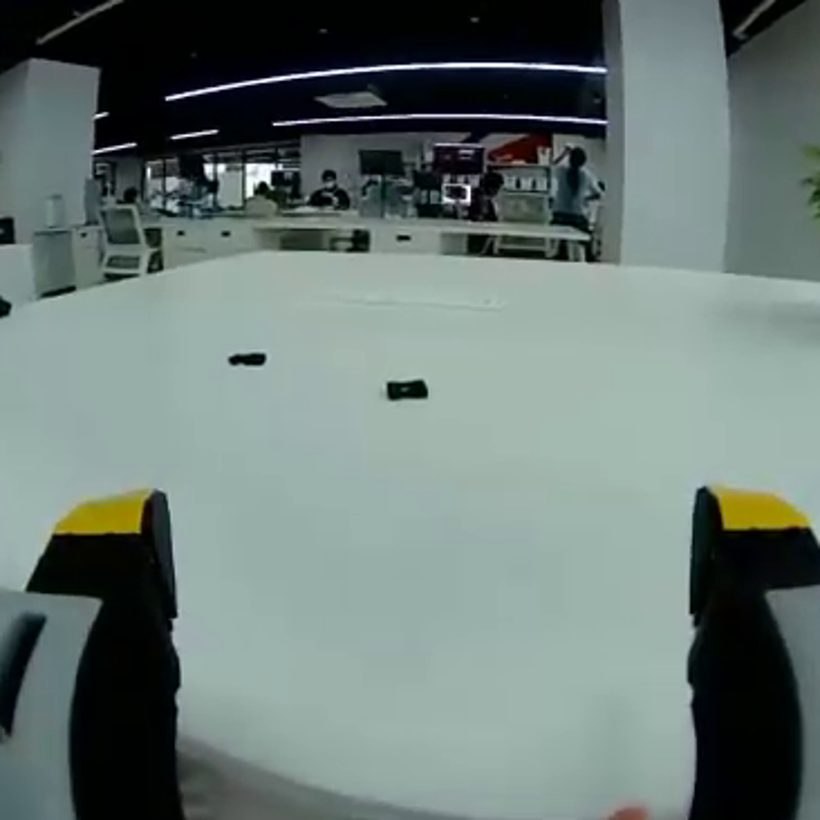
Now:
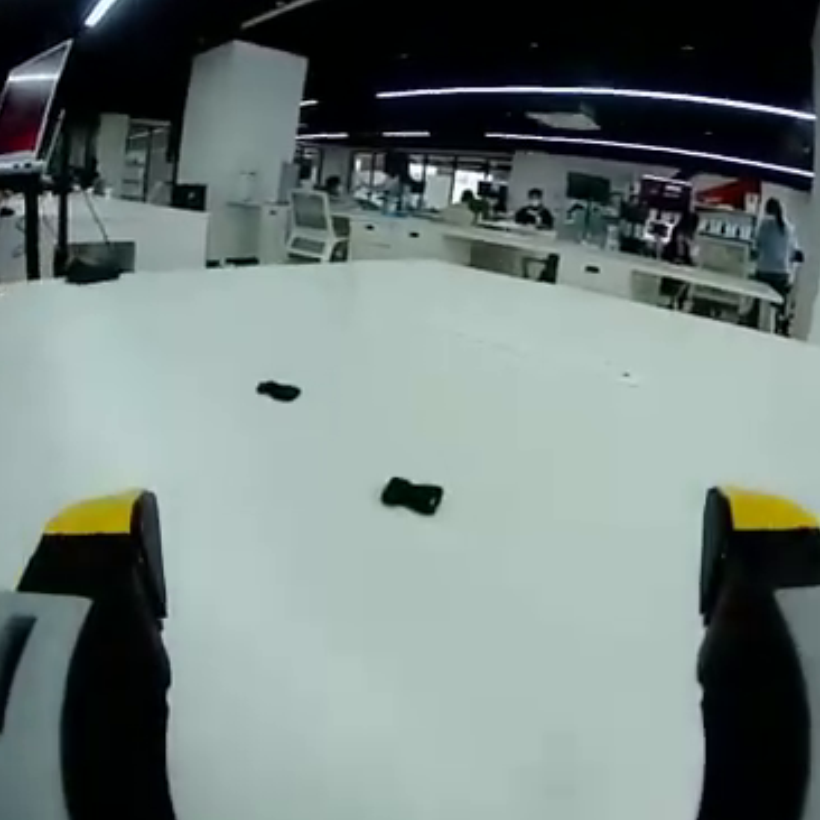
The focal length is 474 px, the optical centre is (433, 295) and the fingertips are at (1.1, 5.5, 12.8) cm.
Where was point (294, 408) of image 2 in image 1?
[264, 373]
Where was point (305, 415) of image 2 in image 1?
[274, 378]
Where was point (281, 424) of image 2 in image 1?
[256, 389]
